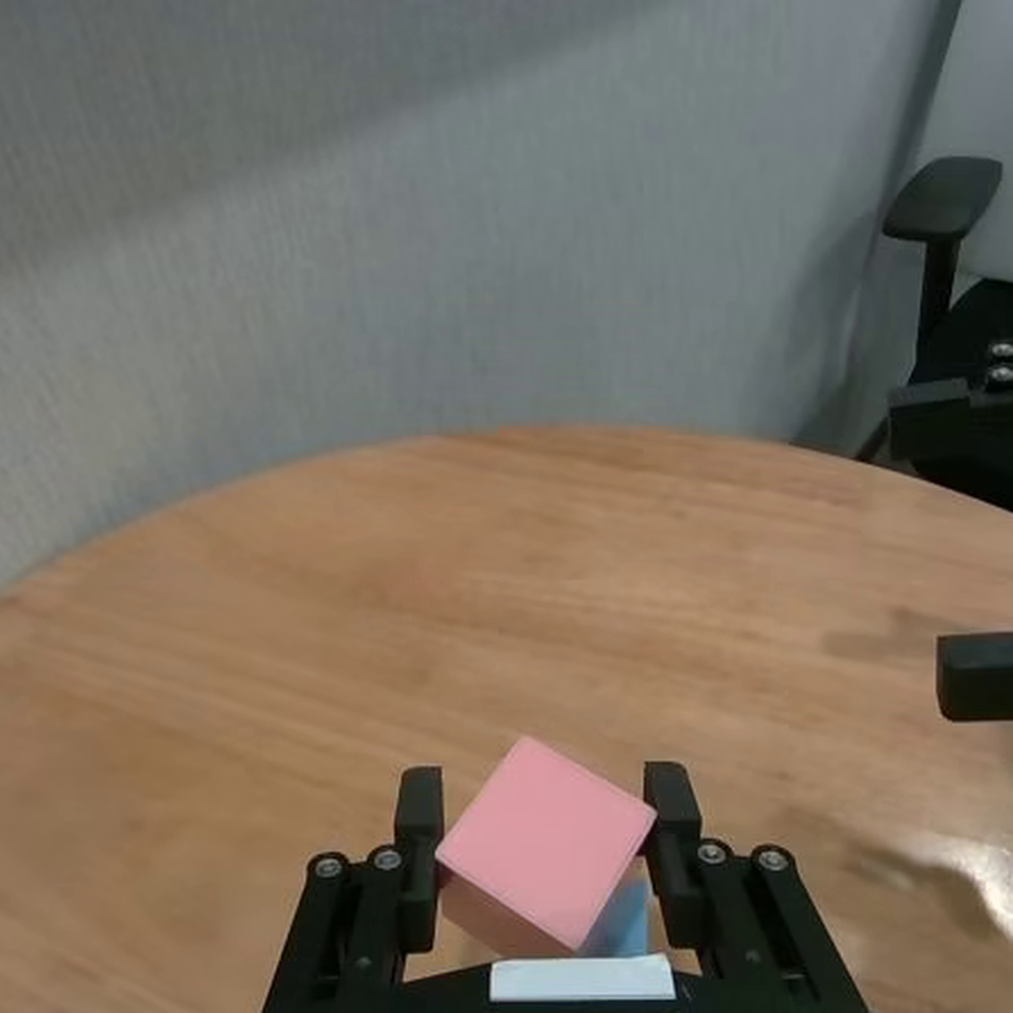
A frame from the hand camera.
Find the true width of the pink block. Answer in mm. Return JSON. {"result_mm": 28}
